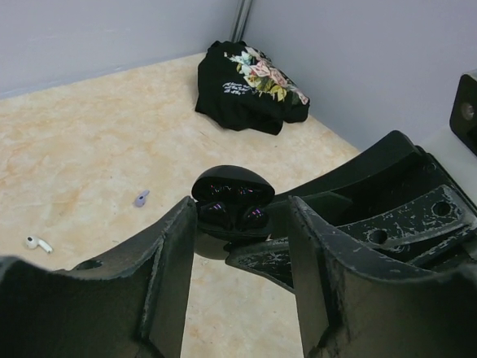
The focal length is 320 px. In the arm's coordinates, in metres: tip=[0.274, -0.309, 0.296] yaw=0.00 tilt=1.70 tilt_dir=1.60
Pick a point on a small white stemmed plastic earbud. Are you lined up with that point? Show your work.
Small white stemmed plastic earbud: pixel (34, 242)
Going straight down, the gripper lands at: (232, 230)
Error right in the picture ~ -0.192 m
Error up in the picture ~ 0.114 m, ignoring height (the point only appears below the landing spot because of the viewpoint)
Picture right, in the arm's axes = (cos(yaw), sin(yaw)) = (cos(0.00), sin(0.00)) = (1.000, 0.000)
Picture up, in the arm's axes = (-sin(yaw), cos(yaw)) = (0.000, 1.000)
Move = error right * picture right + error up * picture up = -0.192 * (1.000, 0.000) + 0.114 * (0.000, 1.000) = (-0.192, 0.114) m
Goal = tip + move = (0.274, -0.309) + (-0.192, 0.114) = (0.082, -0.195) m
Distance to move = sqrt((-0.192)**2 + 0.114**2) = 0.223 m
Lined up (within 0.02 m)? 0.223 >= 0.02, so no
